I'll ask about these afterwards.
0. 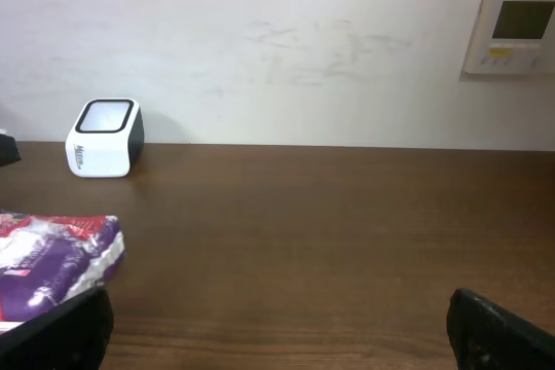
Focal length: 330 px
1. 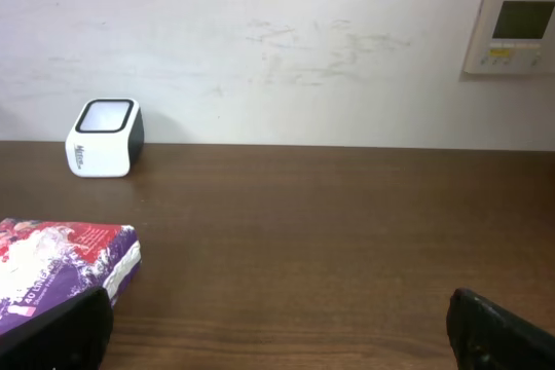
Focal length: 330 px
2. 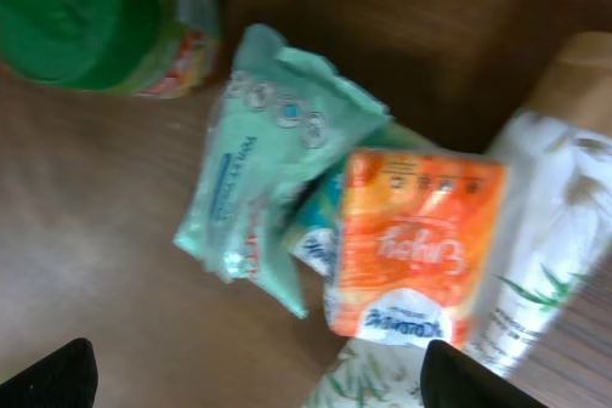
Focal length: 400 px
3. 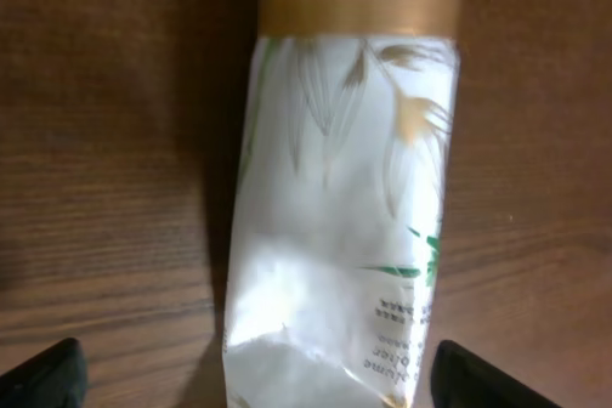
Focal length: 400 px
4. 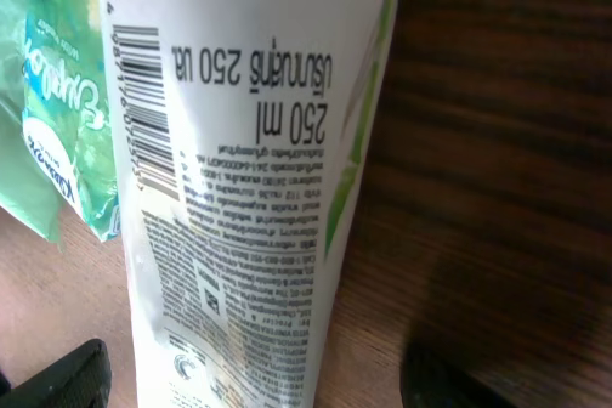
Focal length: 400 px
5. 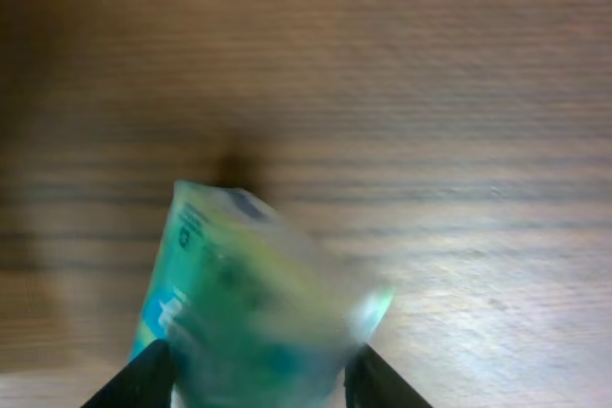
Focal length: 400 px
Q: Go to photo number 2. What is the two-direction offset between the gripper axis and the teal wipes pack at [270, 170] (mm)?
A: 6 mm right, then 21 mm up
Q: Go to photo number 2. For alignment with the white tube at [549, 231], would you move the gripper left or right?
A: right
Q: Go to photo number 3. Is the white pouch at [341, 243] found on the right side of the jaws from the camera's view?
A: yes
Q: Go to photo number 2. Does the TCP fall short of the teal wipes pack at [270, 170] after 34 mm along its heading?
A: yes
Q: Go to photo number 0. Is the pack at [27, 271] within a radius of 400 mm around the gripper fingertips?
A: yes
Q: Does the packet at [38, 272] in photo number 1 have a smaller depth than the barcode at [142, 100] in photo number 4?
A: no
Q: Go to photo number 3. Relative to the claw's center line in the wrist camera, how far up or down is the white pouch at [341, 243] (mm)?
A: 22 mm up
